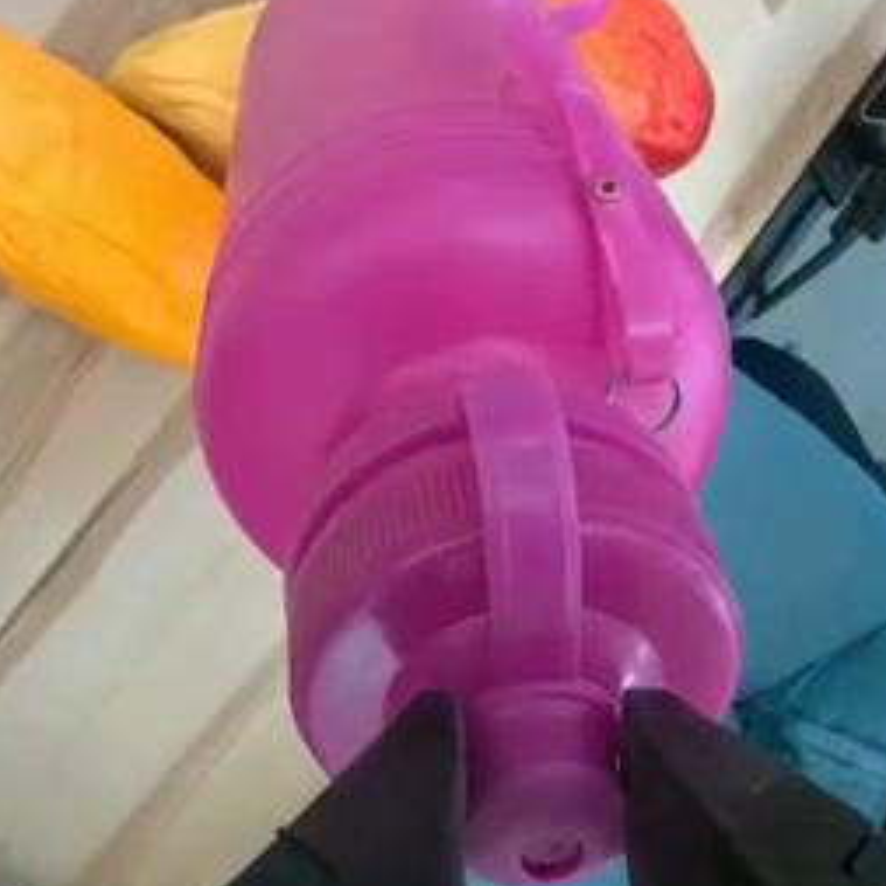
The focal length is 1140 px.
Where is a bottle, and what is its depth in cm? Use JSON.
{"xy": [467, 393], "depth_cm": 11.2}
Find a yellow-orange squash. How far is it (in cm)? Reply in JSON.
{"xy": [36, 176], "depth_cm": 25.2}
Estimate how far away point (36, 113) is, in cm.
25.0
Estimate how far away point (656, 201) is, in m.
0.142
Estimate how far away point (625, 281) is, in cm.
13.4
